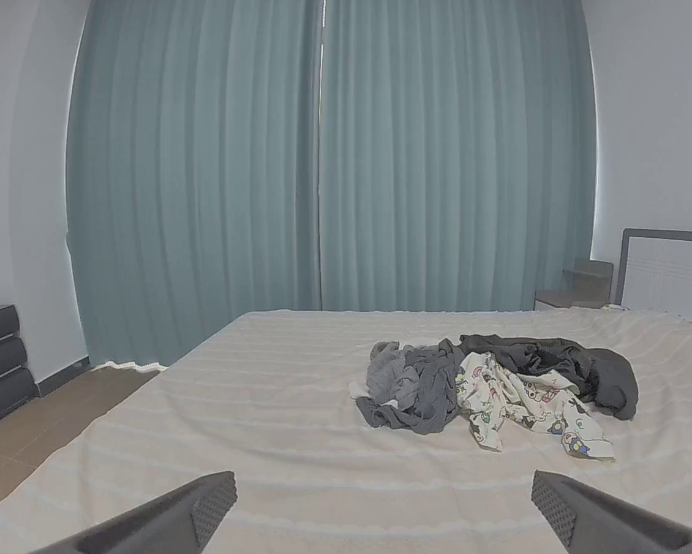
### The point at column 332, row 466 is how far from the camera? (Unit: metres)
0.436

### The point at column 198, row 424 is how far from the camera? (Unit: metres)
0.555

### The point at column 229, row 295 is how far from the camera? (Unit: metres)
1.776

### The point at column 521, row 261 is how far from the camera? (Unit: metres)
1.671

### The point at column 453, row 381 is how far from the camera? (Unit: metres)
0.567

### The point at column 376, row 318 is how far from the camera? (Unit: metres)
1.327

